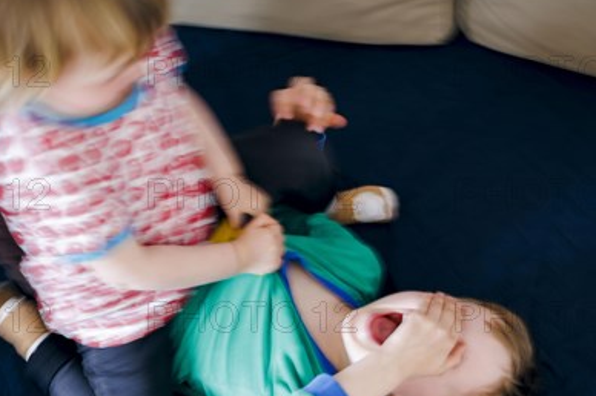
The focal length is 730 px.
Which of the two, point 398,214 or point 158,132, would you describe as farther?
point 398,214

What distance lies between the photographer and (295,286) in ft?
3.15

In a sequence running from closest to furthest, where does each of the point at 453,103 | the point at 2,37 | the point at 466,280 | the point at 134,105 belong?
the point at 2,37, the point at 134,105, the point at 466,280, the point at 453,103

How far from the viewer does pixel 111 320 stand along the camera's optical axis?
2.91 ft

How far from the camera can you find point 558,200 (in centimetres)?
111

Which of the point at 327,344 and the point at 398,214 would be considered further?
the point at 398,214

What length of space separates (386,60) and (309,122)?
1.04 ft

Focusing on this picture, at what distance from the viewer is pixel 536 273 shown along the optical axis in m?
1.03

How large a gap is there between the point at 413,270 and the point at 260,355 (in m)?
0.27

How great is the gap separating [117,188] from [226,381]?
11.2 inches

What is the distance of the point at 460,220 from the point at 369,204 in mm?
140

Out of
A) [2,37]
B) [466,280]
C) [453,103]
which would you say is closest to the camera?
[2,37]

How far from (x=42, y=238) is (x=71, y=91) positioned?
180 millimetres

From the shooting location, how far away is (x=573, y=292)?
1003mm

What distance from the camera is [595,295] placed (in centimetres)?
100

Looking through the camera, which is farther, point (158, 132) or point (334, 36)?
point (334, 36)

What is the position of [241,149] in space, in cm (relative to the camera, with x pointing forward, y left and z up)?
(105, 8, 7)

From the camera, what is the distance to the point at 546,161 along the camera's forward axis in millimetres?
1151

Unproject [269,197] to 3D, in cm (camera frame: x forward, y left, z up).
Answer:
(105, 4, 0)

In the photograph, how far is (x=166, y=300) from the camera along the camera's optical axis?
36.1 inches

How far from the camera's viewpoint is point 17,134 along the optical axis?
0.73 meters

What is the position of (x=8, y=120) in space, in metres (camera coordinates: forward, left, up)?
(0.73, 0.29, 0.08)

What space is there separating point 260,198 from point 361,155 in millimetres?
277
